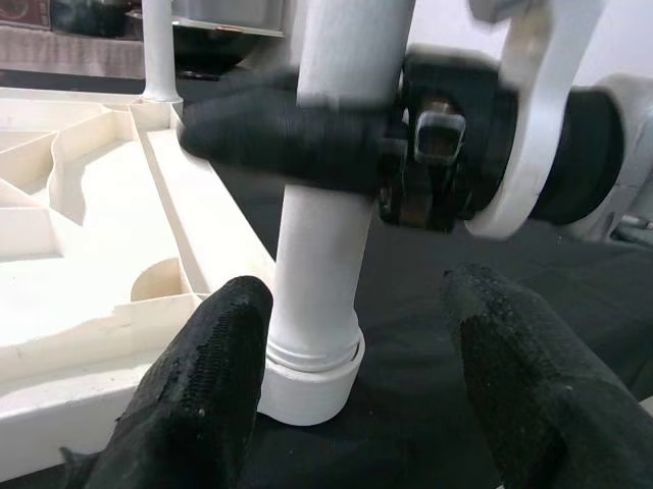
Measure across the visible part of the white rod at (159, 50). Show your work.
True span ≈ 3.7 cm
Edges: (144, 51), (173, 50)
Span in the image = √((173 - 144)² + (51 - 50)²) = 29 px
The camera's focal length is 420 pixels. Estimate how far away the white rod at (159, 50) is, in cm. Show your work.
Depth = focal length · true span / span in the image = 420 · 3.7 / 29 = 53.6 cm
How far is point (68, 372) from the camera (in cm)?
16.5
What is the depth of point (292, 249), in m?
0.173
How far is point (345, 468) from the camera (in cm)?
18.9
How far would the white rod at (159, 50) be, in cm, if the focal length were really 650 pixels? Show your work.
Depth = focal length · true span / span in the image = 650 · 3.7 / 29 = 82.9 cm
